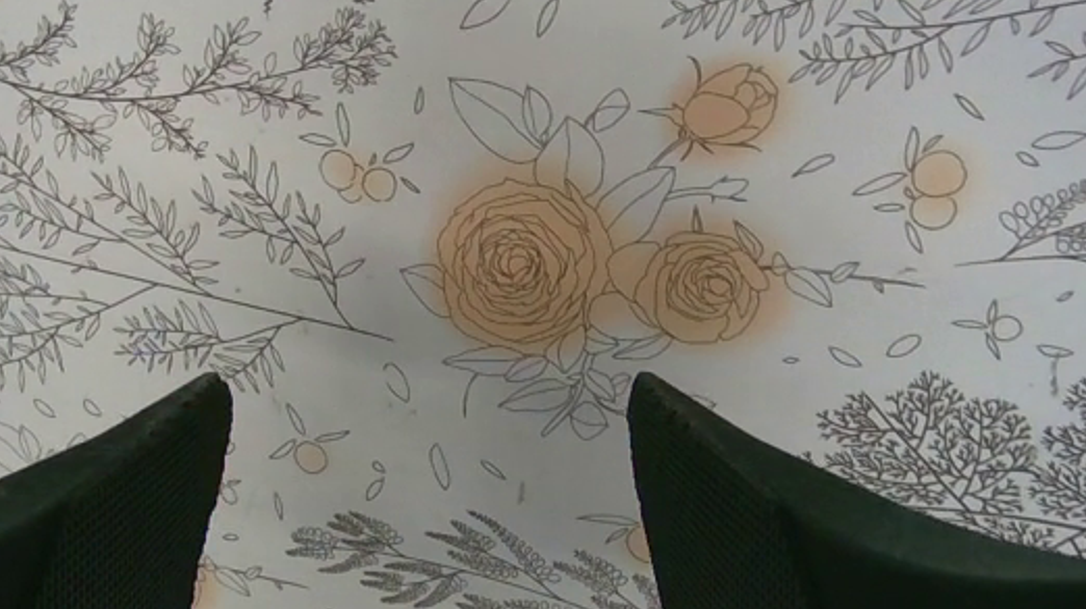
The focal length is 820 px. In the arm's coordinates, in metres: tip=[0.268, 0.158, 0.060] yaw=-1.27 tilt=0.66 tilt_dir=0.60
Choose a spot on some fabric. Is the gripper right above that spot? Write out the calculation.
Fabric: pixel (425, 109)
Going straight down, the gripper lands at: (474, 316)
Error right in the image ≈ -0.012 m
Error up in the image ≈ 0.049 m
Image right, in the arm's axes = (cos(yaw), sin(yaw)) = (cos(-1.27), sin(-1.27)) = (0.296, -0.955)
Image up, in the arm's axes = (-sin(yaw), cos(yaw)) = (0.955, 0.296)
Move = error right · image right + error up · image up = -0.012 · (0.296, -0.955) + 0.049 · (0.955, 0.296) = (0.043, 0.026) m
Target = tip + move = (0.268, 0.158) + (0.043, 0.026) = (0.311, 0.184) m
Length of the move = √(0.043² + 0.026²) = 0.050 m
Lined up (within 0.02 m)? 0.050 ≥ 0.02, so no
